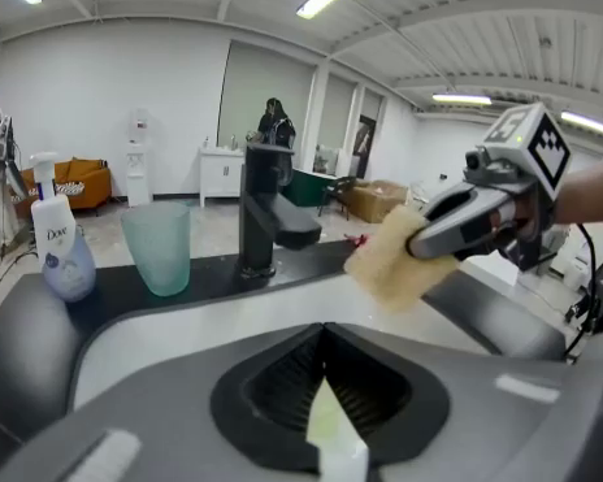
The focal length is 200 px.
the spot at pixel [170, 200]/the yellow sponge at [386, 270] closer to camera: the yellow sponge at [386, 270]
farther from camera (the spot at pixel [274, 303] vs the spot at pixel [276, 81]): the spot at pixel [276, 81]
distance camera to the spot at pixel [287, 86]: 2.91 metres
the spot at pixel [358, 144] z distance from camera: 4.07 metres
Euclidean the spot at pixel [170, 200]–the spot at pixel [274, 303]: 3.33 metres
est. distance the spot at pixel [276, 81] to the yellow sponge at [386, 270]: 3.85 metres
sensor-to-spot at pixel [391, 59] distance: 2.42 metres
